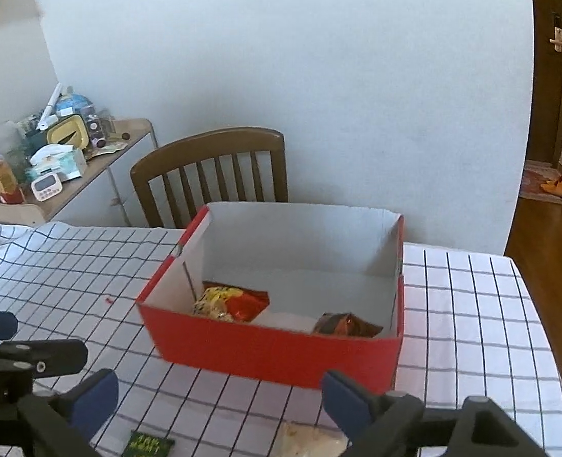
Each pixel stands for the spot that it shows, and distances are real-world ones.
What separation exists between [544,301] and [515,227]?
0.59 meters

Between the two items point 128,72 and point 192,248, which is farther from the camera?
point 128,72

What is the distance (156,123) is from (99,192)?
39.3 cm

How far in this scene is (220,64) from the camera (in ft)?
3.66

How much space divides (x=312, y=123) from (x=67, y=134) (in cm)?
77.5

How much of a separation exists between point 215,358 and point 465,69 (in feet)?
3.49

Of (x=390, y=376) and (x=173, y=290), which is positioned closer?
(x=390, y=376)

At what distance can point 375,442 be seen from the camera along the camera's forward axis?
67 mm

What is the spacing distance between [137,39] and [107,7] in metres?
0.17

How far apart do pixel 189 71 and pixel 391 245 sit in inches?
36.90

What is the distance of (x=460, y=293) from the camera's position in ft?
1.62

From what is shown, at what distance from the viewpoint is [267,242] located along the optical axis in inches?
21.78

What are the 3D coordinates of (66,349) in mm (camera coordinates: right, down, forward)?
(-102, 56, 155)

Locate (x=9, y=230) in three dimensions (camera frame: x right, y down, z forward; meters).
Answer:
(-0.647, -0.017, 0.753)

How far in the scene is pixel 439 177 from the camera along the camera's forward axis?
3.920 ft

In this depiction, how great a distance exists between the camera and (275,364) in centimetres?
37.6

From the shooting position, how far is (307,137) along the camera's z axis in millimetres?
1211

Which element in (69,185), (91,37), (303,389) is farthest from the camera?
(91,37)

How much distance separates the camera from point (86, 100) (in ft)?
3.91

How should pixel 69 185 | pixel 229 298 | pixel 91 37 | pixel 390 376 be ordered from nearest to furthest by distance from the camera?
1. pixel 390 376
2. pixel 229 298
3. pixel 69 185
4. pixel 91 37

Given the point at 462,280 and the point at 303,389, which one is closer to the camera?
the point at 303,389

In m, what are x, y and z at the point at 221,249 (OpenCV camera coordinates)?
(-0.091, 0.032, 0.576)

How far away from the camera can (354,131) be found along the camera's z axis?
1170 millimetres
